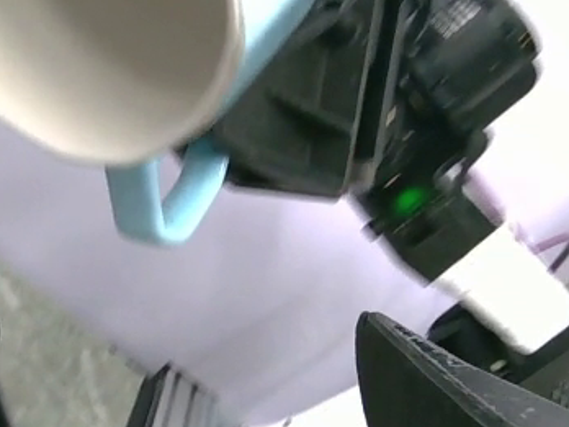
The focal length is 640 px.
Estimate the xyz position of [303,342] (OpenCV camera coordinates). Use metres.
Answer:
(0.024, 0.173, 0.861)

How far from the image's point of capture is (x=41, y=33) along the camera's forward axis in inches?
6.17

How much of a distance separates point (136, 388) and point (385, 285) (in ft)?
1.121

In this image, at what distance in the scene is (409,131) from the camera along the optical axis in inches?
13.37

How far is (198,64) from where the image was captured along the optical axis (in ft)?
0.455

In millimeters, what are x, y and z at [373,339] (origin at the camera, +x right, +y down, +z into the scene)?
(18, 26, 136)

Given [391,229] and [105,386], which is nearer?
[391,229]

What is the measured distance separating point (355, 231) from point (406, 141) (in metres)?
0.472

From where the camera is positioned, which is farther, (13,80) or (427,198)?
(427,198)

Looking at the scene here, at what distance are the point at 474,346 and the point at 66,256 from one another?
0.518 metres

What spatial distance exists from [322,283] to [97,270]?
29.5cm

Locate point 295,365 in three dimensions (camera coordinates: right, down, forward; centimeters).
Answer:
(1.3, 20.7, 87.3)

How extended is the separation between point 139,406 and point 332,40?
0.634m

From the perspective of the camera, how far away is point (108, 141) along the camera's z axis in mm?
143

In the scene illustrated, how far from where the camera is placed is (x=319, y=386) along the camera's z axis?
2.904 feet

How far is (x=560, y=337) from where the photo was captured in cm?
52.1

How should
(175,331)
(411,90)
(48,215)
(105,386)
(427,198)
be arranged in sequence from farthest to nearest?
1. (175,331)
2. (48,215)
3. (105,386)
4. (427,198)
5. (411,90)

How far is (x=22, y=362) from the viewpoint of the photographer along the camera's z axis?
66.0 centimetres

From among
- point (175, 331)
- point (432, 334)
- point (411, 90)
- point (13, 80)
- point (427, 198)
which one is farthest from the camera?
point (175, 331)

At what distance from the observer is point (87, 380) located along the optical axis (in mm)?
722

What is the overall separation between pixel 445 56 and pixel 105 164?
0.216 meters

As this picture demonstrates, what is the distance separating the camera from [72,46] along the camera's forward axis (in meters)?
0.158

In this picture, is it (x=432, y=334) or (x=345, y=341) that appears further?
(x=345, y=341)
